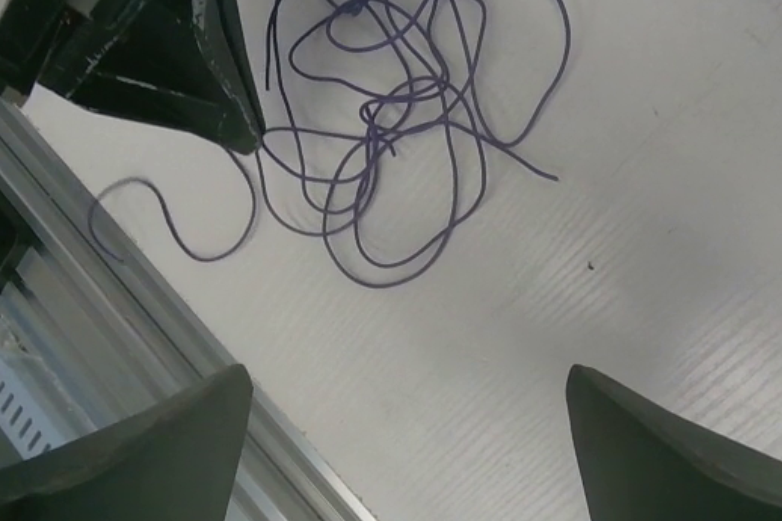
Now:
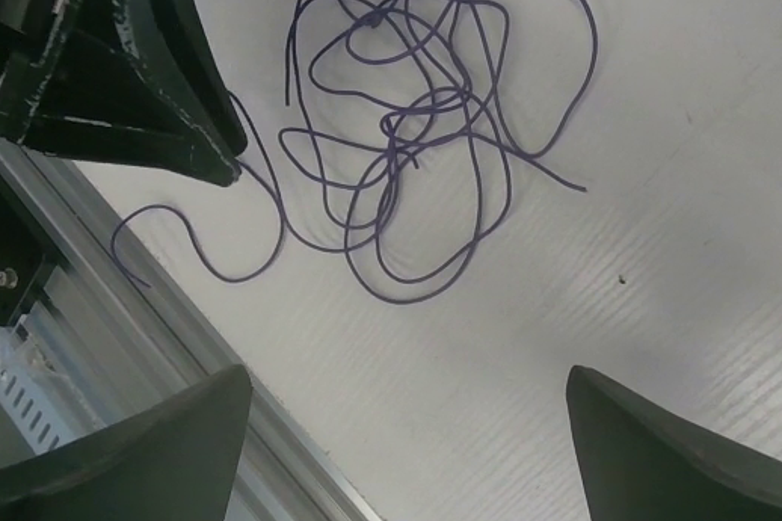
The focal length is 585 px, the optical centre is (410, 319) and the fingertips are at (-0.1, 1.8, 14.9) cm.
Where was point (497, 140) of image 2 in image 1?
[473, 129]
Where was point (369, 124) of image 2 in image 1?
[348, 111]
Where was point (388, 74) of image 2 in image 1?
[368, 62]
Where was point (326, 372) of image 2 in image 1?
[303, 353]
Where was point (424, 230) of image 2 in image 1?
[401, 216]
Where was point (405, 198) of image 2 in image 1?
[383, 185]
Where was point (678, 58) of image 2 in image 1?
[646, 53]
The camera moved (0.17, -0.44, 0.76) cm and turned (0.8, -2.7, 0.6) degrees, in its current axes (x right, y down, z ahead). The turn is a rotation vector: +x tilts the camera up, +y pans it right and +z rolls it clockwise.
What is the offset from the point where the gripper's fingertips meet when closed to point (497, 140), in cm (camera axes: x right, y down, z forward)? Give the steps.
Same point in image 1: (473, 129)
Lens distortion: small
With the camera's turn undone = (473, 129) rotated by (-0.8, 2.7, -0.6) degrees = (499, 136)
Parallax in y = 136 - 140 = -4 px, too small to triangulate
Depth ≈ 26.7 cm
Right of the camera = (x - centre x) × depth / focal length = (497 - 410) × 26.7 / 585 = 4.0 cm
Down from the camera = (y - centre y) × depth / focal length = (140 - 319) × 26.7 / 585 = -8.2 cm
From the fingertips = (right, down, depth) - fingertips = (4.0, -8.2, 26.7) - (-0.1, 1.8, 14.9) = (4.1, -10.0, 11.8) cm
Between the fingers? no
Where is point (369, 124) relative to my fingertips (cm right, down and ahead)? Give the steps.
Same point in image 1: (348, 111)
Lens distortion: small
With the camera's turn undone = (348, 111) rotated by (-0.8, 2.7, -0.6) degrees = (374, 121)
Parallax in x = 374 - 369 = 5 px, too small to triangulate
Depth ≈ 28.9 cm
Right of the camera = (x - centre x) × depth / focal length = (369 - 410) × 28.9 / 585 = -2.0 cm
Down from the camera = (y - centre y) × depth / focal length = (124 - 319) × 28.9 / 585 = -9.6 cm
From the fingertips = (right, down, depth) - fingertips = (-2.0, -9.6, 28.9) - (-0.1, 1.8, 14.9) = (-1.9, -11.4, 14.0) cm
Between the fingers? no
